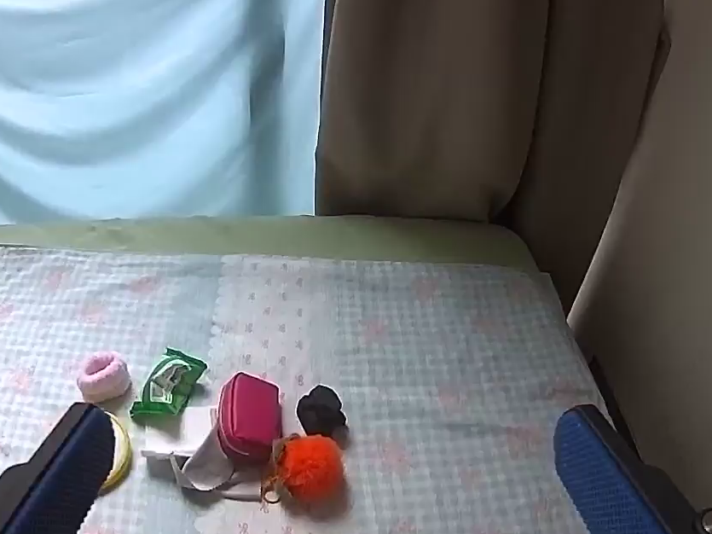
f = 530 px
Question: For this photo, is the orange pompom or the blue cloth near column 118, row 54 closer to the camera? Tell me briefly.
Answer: the orange pompom

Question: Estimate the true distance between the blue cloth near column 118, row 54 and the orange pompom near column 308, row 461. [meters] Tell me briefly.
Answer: Best guess: 0.85 metres.

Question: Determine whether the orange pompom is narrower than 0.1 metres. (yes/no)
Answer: Yes

